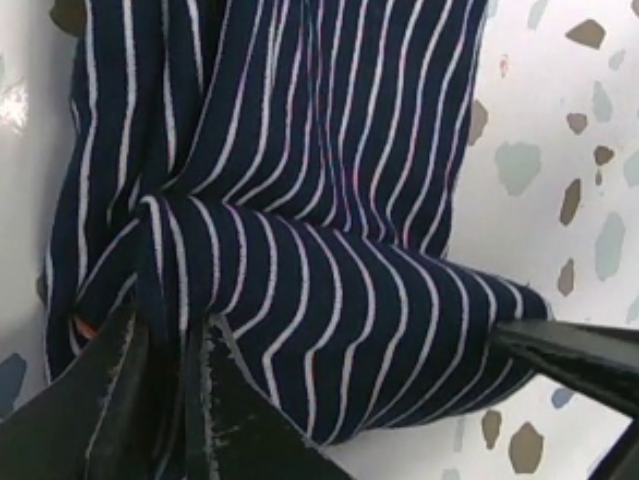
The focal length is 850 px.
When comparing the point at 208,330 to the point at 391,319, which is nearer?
the point at 208,330

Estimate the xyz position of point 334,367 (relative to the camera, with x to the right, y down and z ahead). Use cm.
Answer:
(0.2, 2.3, 15.7)

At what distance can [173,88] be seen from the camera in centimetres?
14.1

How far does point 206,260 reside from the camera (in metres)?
0.141

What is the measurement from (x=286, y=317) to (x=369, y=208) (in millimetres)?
40

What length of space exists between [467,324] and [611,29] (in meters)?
0.129

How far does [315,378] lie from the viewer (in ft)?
0.514

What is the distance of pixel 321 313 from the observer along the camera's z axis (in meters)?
0.154

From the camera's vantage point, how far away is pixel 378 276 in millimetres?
160

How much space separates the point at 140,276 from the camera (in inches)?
5.35

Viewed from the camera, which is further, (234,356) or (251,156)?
(251,156)

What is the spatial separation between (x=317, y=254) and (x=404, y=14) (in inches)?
2.27

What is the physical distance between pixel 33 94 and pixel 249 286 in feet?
0.163

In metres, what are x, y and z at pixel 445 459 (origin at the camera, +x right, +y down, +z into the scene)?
(0.033, 0.059, 0.240)

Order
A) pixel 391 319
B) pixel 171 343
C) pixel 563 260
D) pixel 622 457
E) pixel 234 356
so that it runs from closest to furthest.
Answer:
pixel 234 356 → pixel 171 343 → pixel 391 319 → pixel 563 260 → pixel 622 457

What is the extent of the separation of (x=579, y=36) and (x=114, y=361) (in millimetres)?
176

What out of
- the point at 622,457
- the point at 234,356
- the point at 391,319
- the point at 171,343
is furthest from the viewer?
the point at 622,457

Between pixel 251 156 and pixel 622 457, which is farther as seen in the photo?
pixel 622 457

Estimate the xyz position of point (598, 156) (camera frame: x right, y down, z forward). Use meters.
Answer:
(0.081, -0.025, 0.260)

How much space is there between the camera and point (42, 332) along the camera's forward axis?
152 millimetres

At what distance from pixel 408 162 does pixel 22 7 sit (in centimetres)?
8.8

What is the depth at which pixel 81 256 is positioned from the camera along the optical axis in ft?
0.476

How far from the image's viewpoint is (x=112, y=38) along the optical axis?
0.448 ft
